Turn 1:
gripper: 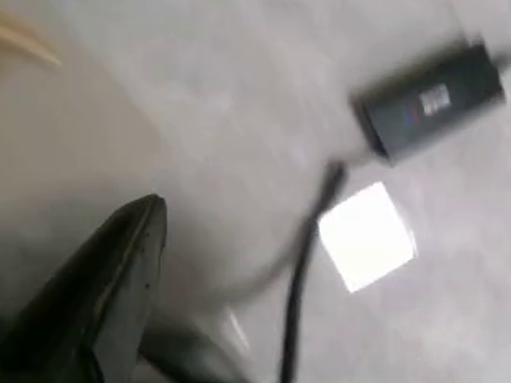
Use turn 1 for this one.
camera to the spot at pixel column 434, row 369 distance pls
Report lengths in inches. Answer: roughly 35.7 inches
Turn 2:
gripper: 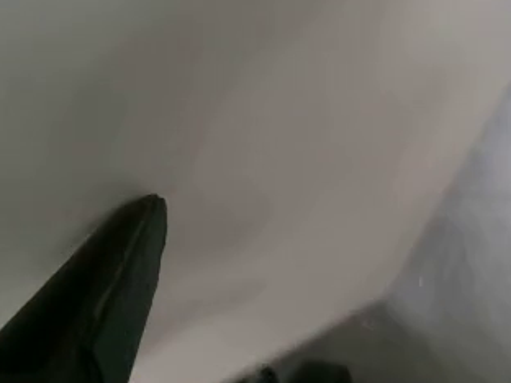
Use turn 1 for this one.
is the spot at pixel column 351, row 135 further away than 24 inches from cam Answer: yes
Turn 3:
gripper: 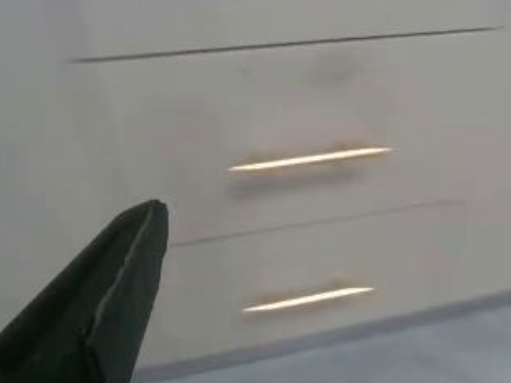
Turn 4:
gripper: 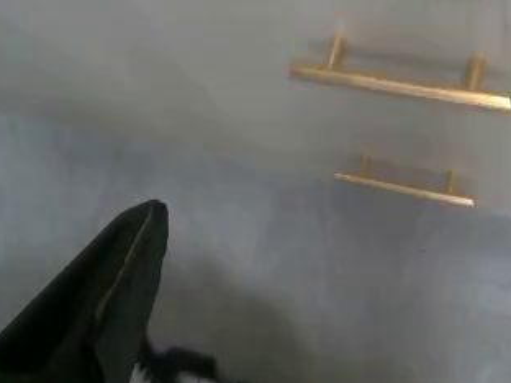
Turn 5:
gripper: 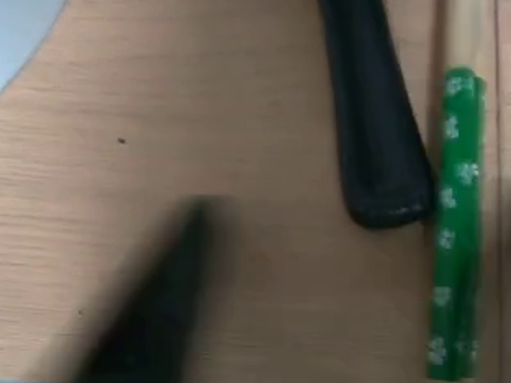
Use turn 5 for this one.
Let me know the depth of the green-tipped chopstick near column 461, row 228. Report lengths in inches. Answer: roughly 4.8 inches
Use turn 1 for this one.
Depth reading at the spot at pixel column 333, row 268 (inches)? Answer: roughly 33.5 inches
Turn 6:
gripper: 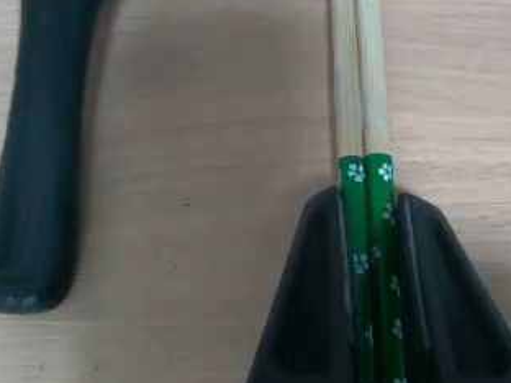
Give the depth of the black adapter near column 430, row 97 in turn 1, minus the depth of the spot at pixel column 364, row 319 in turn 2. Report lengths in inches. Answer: 4.9 inches
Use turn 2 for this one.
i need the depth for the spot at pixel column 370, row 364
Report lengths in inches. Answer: roughly 26.0 inches
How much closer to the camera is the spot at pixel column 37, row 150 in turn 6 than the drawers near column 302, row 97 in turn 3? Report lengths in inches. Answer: 17.6 inches
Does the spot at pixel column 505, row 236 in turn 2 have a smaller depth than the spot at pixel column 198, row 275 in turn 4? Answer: yes
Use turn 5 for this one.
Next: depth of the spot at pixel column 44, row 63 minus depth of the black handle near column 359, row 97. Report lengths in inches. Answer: roughly 0.9 inches
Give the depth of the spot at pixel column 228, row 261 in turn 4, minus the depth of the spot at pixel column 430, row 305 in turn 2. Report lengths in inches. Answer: 4.6 inches
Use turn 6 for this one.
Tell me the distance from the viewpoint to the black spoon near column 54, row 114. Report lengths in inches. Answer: roughly 5.3 inches
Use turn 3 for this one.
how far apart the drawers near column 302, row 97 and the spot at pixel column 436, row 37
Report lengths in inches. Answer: roughly 6.3 inches
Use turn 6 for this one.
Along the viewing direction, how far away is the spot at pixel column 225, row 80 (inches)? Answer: roughly 5.7 inches
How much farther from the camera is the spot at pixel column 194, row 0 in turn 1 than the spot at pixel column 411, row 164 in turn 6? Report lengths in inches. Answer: 23.7 inches
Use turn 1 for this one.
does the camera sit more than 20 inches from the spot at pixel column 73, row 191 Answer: yes
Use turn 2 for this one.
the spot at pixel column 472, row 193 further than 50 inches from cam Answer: no
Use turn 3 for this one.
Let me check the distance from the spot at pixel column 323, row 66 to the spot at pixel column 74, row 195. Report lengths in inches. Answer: roughly 11.5 inches
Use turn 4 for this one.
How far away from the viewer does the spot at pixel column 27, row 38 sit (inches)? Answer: roughly 20.8 inches
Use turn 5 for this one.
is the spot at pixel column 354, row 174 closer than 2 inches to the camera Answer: no
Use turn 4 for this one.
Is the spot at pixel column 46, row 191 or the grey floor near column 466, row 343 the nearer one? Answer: the grey floor near column 466, row 343
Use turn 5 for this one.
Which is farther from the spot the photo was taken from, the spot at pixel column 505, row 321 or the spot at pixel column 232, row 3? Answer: the spot at pixel column 232, row 3
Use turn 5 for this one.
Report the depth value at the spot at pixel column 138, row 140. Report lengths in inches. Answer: roughly 5.7 inches
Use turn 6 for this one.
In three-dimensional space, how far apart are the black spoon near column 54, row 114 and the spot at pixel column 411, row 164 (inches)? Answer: roughly 3.4 inches
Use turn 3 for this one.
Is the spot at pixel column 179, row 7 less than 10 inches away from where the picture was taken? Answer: no
